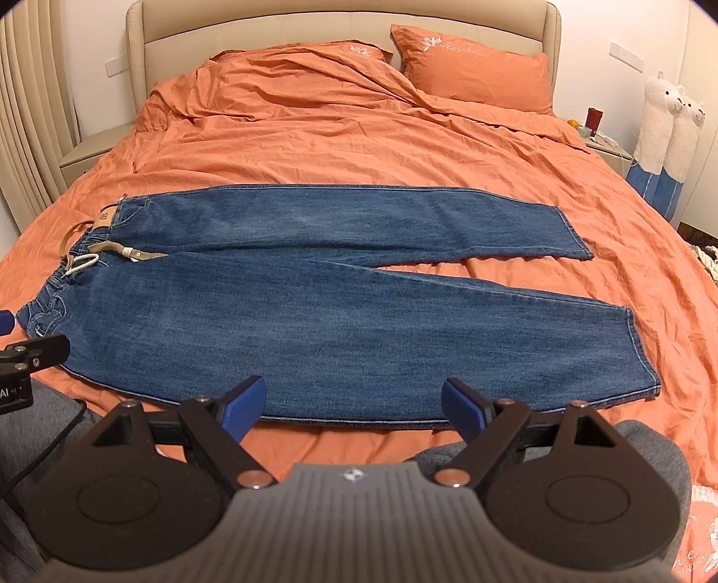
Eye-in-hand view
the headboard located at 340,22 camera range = 98.1 cm
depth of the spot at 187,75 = 94.8 cm
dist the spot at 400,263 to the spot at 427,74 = 95.0 cm
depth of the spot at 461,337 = 37.6 cm
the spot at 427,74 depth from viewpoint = 98.9 cm
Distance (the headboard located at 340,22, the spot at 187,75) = 63.3 cm
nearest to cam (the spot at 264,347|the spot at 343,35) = the spot at 264,347
